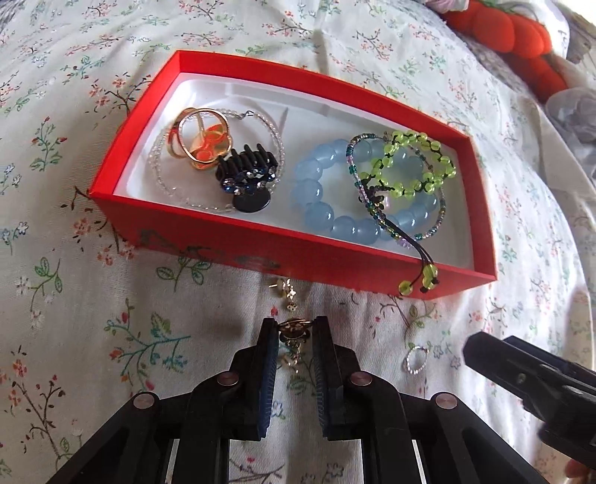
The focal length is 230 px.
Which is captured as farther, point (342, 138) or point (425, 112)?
point (425, 112)

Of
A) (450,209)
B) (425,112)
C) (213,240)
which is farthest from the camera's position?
(425,112)

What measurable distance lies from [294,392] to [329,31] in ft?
1.23

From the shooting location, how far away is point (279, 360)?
13.2 centimetres

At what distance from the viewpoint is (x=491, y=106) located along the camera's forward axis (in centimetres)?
31.6

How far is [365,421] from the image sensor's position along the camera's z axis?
64mm

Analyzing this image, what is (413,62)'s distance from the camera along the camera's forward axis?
0.942 feet

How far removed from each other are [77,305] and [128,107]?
13.1 centimetres

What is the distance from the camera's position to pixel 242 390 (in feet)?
0.25

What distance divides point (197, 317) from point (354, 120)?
13.2 cm

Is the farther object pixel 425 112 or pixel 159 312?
pixel 425 112

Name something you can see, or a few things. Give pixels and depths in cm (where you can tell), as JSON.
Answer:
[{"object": "silver ring", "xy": [415, 359]}, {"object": "red box", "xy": [261, 250], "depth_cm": 10.6}, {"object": "floral bedspread", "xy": [75, 298], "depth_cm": 10.5}, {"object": "green bead bracelet", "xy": [414, 168]}, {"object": "gold earring", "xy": [294, 328], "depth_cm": 13.2}, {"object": "pale blue bead bracelet", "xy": [317, 201]}]

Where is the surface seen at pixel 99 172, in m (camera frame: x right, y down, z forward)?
(-0.075, -0.029, 0.079)

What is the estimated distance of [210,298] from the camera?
131mm

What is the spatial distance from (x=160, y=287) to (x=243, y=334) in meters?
0.05

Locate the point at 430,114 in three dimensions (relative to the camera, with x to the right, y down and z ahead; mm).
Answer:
(133, -138, 228)

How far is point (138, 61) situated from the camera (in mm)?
156

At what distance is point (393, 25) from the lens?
0.27 meters
